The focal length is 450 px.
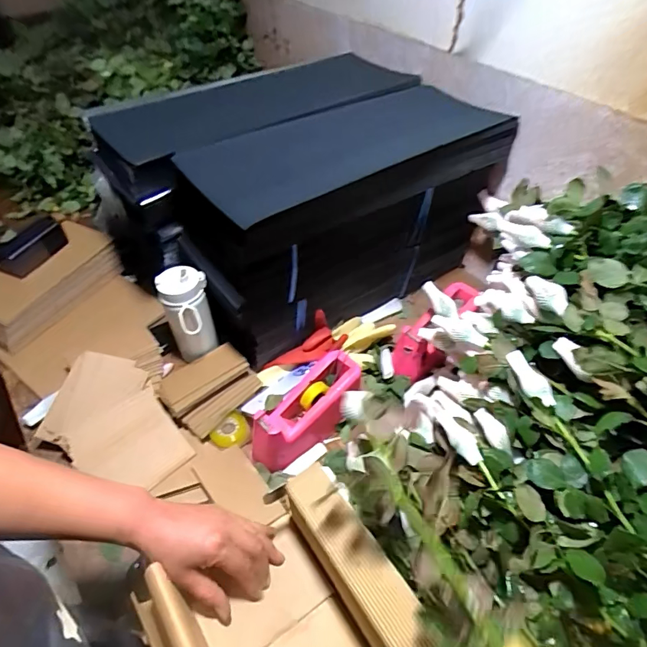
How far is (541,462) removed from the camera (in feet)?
1.773

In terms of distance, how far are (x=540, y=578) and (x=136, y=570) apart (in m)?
0.514

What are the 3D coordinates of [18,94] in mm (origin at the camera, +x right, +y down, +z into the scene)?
(-921, -690, 1367)

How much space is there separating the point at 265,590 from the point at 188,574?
0.098 meters

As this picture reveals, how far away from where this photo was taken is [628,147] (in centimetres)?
66.7

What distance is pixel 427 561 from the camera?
35.3 centimetres

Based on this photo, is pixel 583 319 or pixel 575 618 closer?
pixel 575 618

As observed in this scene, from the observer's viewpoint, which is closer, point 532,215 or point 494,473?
point 494,473

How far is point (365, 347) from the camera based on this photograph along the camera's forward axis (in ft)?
2.802

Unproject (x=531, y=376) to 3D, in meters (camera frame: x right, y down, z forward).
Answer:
(0.269, 0.068, 0.586)

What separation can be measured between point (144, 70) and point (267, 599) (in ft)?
5.363

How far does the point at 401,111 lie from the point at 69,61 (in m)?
1.321

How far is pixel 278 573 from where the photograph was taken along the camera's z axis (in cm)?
53.0

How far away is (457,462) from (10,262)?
38.45 inches

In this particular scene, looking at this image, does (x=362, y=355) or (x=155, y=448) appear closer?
(x=155, y=448)

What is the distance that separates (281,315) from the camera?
30.95 inches

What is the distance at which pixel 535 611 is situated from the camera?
19.83 inches

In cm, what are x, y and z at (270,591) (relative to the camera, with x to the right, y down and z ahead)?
(-6.1, 30.6, 51.8)

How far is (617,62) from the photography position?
2.142 feet

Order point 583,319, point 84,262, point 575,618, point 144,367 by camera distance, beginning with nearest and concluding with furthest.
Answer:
point 575,618 → point 583,319 → point 144,367 → point 84,262

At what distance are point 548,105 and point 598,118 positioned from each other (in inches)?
3.65

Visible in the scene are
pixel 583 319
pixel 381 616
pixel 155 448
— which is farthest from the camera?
pixel 155 448

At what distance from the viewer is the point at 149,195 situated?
0.714 meters
